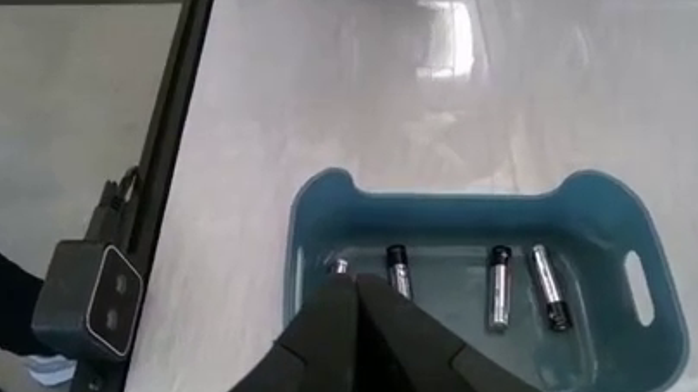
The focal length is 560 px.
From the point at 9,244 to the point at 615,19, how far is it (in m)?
1.231

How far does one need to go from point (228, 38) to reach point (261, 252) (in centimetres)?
17.6

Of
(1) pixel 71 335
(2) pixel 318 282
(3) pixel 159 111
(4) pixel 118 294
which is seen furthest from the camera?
(3) pixel 159 111

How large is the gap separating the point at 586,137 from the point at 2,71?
1583mm

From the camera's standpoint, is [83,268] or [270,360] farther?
[83,268]

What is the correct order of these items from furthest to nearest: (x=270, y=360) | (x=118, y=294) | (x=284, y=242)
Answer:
(x=284, y=242) → (x=118, y=294) → (x=270, y=360)

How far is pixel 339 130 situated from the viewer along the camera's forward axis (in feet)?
1.156

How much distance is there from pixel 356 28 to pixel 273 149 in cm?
12.1

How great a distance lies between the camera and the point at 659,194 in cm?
32.8

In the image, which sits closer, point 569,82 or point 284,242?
point 284,242

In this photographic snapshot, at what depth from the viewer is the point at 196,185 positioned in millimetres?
327

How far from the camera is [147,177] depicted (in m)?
0.332

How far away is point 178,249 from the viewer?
303 mm

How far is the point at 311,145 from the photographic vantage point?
345mm

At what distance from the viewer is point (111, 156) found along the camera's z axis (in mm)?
1305

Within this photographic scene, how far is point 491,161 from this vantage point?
34.1 cm

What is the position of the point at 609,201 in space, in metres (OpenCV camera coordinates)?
(0.117, 0.003, 0.264)

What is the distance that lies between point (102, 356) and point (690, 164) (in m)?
0.336

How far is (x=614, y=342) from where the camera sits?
0.863 ft

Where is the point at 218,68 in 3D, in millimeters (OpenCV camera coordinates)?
(-90, -88, 382)

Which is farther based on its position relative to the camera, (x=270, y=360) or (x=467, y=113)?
(x=467, y=113)

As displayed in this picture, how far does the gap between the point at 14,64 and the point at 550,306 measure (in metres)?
1.626

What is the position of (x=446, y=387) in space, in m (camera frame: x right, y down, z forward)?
(0.011, 0.022, 0.064)
